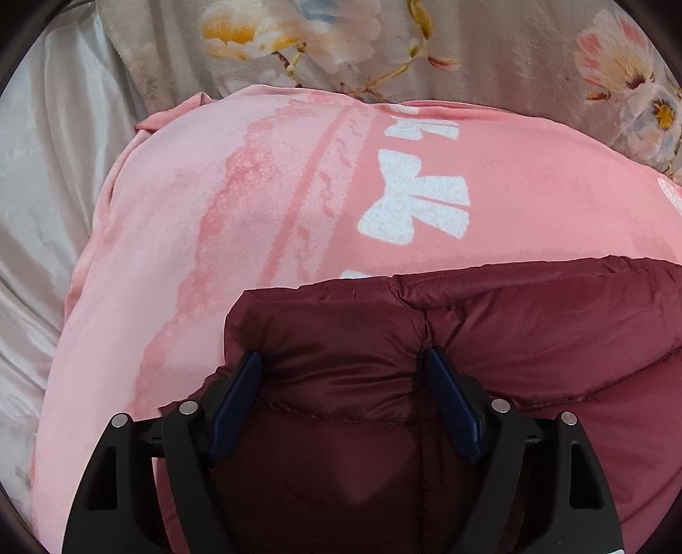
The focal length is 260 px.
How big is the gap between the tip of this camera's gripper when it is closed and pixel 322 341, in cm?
1.9

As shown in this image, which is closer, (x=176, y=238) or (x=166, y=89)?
(x=176, y=238)

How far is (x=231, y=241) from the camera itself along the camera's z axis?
7.82 inches

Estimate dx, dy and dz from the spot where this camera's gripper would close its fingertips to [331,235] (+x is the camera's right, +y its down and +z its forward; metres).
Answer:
(-0.008, -0.072, 0.068)

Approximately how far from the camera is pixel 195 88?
1.046ft

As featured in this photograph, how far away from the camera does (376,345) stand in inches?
4.57

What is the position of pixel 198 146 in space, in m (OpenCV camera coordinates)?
(-0.154, -0.149, 0.226)

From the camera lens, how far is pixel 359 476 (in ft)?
0.321

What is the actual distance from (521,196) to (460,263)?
0.115 metres

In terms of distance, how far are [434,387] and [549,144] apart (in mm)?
341

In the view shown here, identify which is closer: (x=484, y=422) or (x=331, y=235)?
(x=484, y=422)

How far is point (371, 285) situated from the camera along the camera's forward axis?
0.438 feet

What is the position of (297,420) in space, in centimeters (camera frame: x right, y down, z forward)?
(-2.2, 6.6, 11.6)

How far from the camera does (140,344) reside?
16.6 centimetres

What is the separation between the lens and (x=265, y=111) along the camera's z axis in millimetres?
261

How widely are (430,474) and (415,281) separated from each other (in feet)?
0.315

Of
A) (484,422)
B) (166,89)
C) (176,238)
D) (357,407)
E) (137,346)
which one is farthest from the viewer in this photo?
(166,89)

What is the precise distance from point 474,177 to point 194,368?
0.943 feet

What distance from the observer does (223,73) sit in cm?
30.0

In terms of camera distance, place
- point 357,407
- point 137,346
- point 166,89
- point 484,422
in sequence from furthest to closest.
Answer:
point 166,89 > point 137,346 > point 357,407 > point 484,422

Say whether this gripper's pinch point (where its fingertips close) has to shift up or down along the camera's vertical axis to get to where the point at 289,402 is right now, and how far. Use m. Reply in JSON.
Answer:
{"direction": "down", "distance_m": 0.023}

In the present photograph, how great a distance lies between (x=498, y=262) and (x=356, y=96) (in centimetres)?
34.5

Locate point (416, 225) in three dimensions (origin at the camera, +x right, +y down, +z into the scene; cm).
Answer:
(5.8, -4.6, 19.7)

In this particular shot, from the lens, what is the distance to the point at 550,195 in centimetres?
19.6

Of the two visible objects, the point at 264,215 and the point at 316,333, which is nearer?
the point at 316,333

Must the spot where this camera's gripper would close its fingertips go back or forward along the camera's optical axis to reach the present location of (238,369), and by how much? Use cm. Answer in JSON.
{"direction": "back", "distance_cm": 3.4}

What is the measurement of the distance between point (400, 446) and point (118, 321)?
0.250 metres
